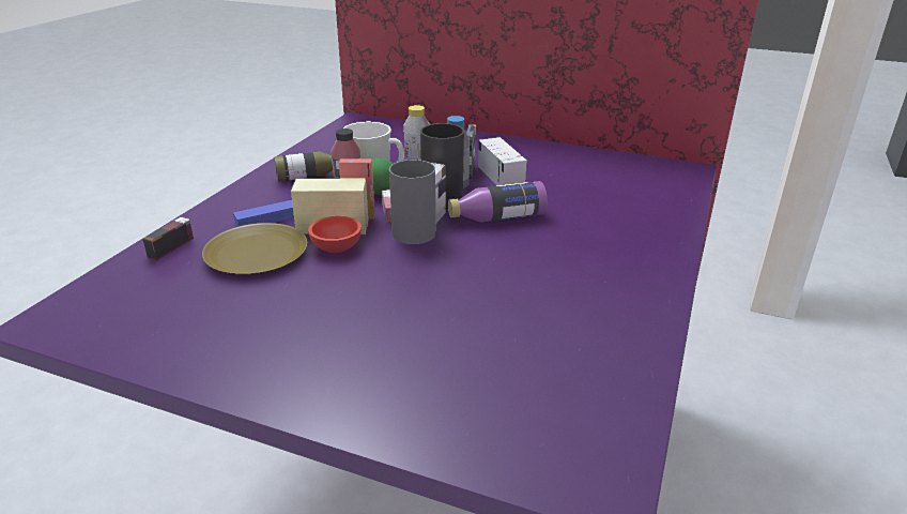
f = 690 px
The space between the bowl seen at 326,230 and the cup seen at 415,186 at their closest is 5.2 centimetres.
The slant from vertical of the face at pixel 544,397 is 90°.
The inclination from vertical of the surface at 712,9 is 0°.
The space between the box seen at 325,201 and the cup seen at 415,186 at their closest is 4.2 centimetres.
